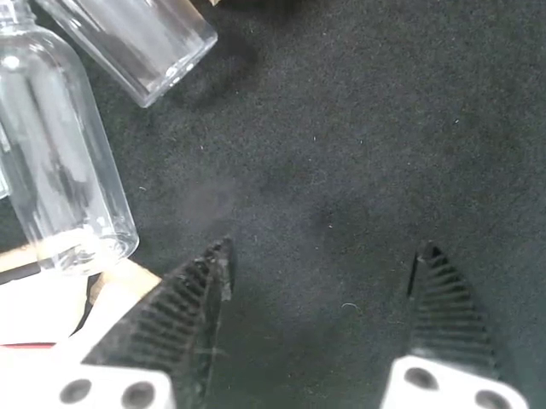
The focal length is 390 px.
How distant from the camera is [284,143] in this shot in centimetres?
18.9

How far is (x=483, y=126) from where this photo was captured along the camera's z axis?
0.20 metres

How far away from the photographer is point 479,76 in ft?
0.62

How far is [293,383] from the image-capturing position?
0.790ft

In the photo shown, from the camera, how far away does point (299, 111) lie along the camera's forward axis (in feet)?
0.60

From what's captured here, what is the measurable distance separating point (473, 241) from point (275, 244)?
4.47 inches

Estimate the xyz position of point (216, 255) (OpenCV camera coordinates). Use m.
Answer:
(-0.016, 0.017, 0.120)

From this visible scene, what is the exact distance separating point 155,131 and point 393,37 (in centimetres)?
11.8

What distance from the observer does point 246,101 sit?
180 millimetres

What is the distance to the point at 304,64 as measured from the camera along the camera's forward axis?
7.00 inches

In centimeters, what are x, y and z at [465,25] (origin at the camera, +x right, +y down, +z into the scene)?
(9.1, -8.1, 18.0)

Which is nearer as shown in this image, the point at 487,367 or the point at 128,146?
the point at 487,367

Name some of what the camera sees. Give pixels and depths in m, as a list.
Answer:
- worktop (358, 119): 0.189 m

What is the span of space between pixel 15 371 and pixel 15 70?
0.496ft

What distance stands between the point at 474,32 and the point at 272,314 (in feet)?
0.58

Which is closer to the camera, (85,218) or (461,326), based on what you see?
(461,326)

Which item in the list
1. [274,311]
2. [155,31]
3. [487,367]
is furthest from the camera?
[274,311]

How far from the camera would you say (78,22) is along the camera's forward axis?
0.13 m
